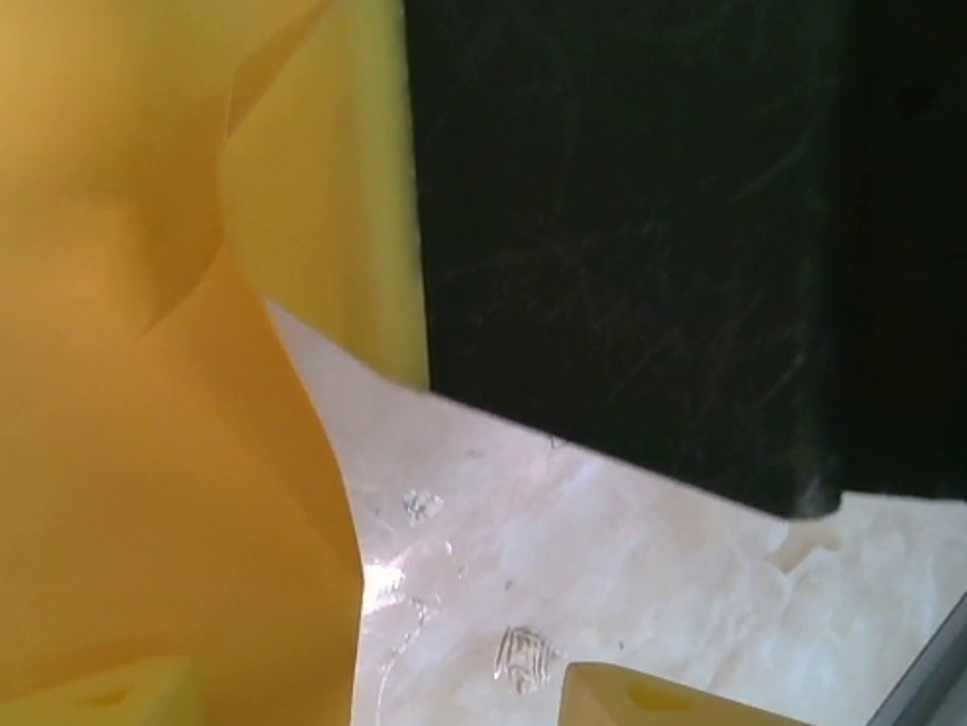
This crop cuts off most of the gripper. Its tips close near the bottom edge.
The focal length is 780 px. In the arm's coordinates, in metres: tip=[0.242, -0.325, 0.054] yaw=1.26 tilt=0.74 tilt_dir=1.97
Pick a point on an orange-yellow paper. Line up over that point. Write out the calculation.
Orange-yellow paper: pixel (6, 299)
Where the gripper would land: (256, 629)
Gap right in the picture ≈ -0.036 m
Gap up in the picture ≈ 0.050 m
Picture right, in the arm's axes = (cos(yaw), sin(yaw)) = (cos(1.26), sin(1.26)) = (0.306, 0.952)
Picture up, in the arm's axes = (-sin(yaw), cos(yaw)) = (-0.952, 0.306)
Move = gap right * picture right + gap up * picture up = -0.036 * (0.306, 0.952) + 0.050 * (-0.952, 0.306) = (-0.059, -0.019) m
Target = tip + move = (0.242, -0.325) + (-0.059, -0.019) = (0.183, -0.344) m
Length of the move = sqrt((-0.059)^2 + (-0.019)^2) = 0.062 m
Lined up already (within 0.02 m)? 0.062 >= 0.02, so no
